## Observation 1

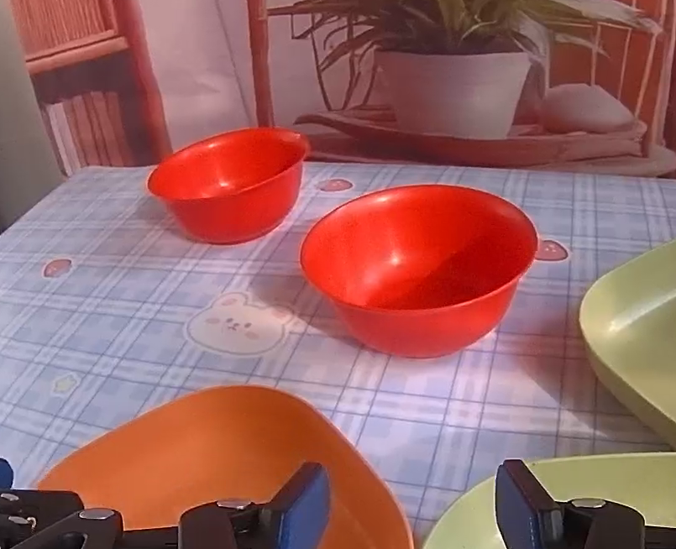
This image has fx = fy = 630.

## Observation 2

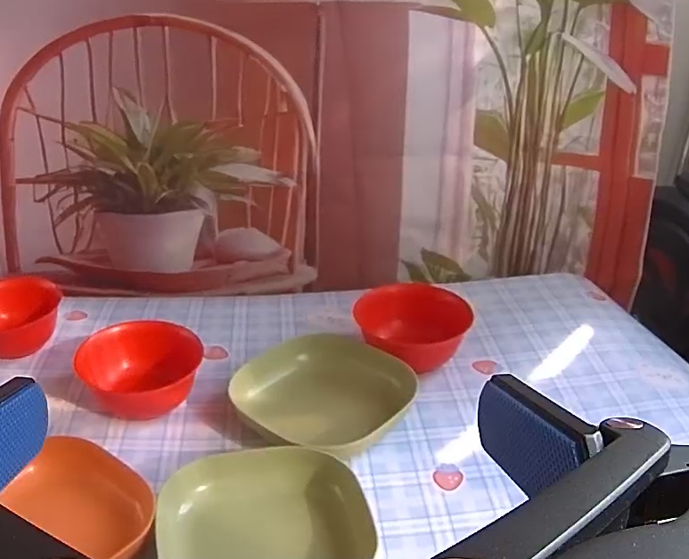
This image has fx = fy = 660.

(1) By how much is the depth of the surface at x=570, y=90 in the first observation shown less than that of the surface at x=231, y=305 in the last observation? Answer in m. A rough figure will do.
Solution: 0.23 m.
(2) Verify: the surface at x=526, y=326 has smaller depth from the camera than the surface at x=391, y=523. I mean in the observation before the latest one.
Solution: No.
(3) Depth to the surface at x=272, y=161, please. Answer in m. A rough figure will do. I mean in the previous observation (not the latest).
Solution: 0.48 m.
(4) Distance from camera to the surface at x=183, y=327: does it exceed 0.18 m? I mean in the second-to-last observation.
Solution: Yes.
